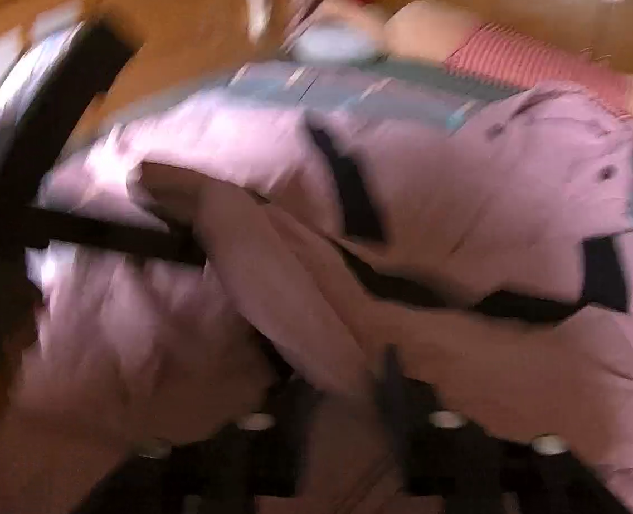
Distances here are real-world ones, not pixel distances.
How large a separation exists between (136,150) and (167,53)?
1.148 feet

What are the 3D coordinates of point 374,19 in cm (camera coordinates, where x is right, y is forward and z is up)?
(15.4, 84.5, 71.7)

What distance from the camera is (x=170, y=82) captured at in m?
0.699

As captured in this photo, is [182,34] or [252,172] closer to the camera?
[252,172]

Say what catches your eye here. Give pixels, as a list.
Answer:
- jacket (468, 218)

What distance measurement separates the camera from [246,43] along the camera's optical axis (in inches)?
31.23

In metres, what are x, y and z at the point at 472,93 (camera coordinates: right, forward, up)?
(0.359, 0.688, 0.393)

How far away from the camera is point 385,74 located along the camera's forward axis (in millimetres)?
781

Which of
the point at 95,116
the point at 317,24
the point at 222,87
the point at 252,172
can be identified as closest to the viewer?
the point at 252,172

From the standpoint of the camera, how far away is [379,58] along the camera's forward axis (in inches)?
33.57

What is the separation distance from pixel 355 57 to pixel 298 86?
0.226m

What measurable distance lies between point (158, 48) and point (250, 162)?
1.711ft

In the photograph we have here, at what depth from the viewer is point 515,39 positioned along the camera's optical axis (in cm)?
69.7

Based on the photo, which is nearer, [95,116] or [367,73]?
[95,116]

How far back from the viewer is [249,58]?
2.721 ft

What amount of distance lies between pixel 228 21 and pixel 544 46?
861 mm

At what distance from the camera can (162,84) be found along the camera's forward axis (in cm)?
68.6

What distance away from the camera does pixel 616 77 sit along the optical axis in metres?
0.543
